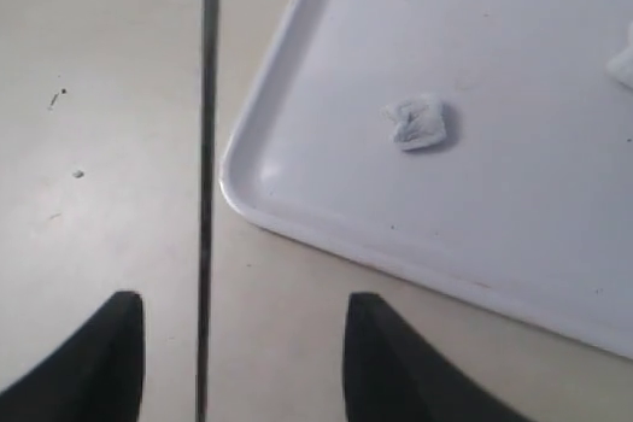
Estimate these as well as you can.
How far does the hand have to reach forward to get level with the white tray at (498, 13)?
19.3 cm ahead.
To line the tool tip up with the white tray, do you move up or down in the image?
Nudge it up.
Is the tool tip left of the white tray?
yes
